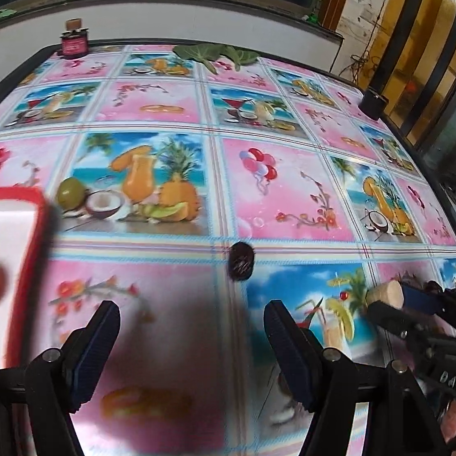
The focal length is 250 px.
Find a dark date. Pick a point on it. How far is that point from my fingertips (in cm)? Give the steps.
Where the fingertips would meet: at (190, 303), depth: about 13.1 cm
Dark date: at (241, 261), depth: about 16.8 cm
Forward = object depth - fingertip depth = 16.8 - 13.1 = 3.7 cm
Right of the fingertips: about 3.4 cm
Down from the fingertips: about -1.9 cm
Total distance = sqrt(forward^2 + right^2 + down^2) = sqrt(3.7^2 + 3.4^2 + (-1.9)^2) = 5.4 cm
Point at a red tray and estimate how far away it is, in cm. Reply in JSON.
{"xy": [28, 248], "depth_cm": 13.6}
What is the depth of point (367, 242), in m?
0.21
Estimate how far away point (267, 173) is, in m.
0.24
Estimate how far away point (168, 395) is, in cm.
12.9
